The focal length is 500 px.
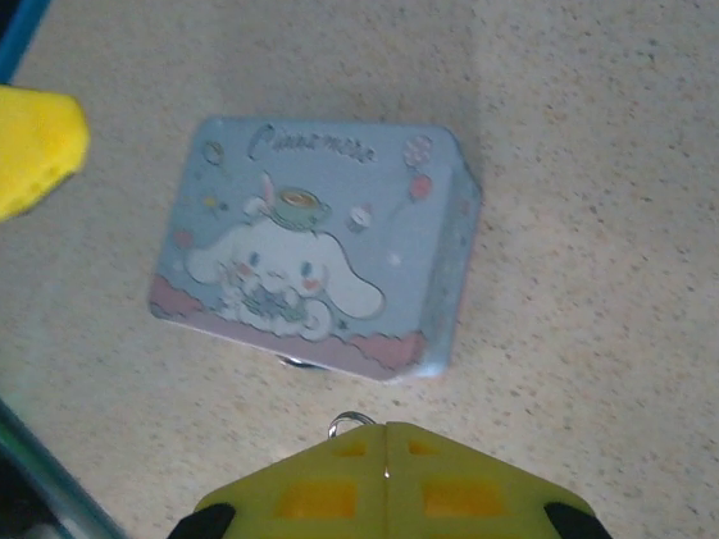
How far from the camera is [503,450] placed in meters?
0.28

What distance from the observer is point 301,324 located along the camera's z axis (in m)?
0.26

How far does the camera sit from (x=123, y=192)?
44.9cm

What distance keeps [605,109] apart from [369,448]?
27.9 cm

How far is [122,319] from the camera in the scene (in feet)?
1.37

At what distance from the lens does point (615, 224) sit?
272 mm

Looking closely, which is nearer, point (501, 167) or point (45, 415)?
point (501, 167)

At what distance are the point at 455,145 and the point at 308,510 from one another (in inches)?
7.85

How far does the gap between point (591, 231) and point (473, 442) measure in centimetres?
13.7

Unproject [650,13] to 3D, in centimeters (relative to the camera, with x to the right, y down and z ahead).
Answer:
(17.2, -15.2, 28.5)

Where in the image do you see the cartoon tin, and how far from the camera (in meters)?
(314, 245), 0.264 meters

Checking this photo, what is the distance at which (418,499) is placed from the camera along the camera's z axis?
2.61 inches

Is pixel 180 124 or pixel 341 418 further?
pixel 180 124

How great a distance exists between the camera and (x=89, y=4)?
1.740 ft

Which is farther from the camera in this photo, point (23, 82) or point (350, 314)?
point (23, 82)

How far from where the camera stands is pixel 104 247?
1.460 ft

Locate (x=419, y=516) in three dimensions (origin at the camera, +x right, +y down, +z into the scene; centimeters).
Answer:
(0.7, 3.1, 6.2)

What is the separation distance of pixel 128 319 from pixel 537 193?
0.33 metres
